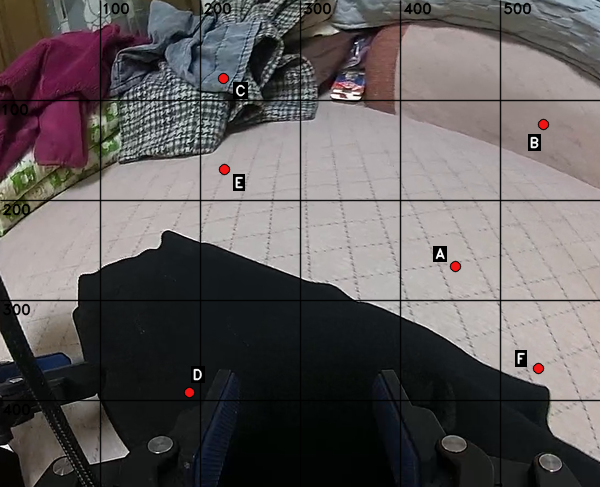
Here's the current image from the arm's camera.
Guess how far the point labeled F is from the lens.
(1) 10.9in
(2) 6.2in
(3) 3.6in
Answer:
(2) 6.2in
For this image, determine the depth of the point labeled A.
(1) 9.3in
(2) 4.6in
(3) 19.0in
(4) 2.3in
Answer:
(1) 9.3in
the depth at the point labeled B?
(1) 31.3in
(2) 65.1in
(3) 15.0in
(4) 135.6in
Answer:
(3) 15.0in
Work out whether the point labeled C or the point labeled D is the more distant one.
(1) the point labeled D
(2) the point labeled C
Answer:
(2) the point labeled C
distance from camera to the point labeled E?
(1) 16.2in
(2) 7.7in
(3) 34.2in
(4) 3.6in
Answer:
(1) 16.2in
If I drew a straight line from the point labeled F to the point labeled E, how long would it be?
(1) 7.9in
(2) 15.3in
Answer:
(2) 15.3in
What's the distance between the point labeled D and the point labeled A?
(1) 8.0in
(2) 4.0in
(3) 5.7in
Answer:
(1) 8.0in
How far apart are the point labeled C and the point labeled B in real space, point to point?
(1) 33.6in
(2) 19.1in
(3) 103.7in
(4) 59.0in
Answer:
(2) 19.1in
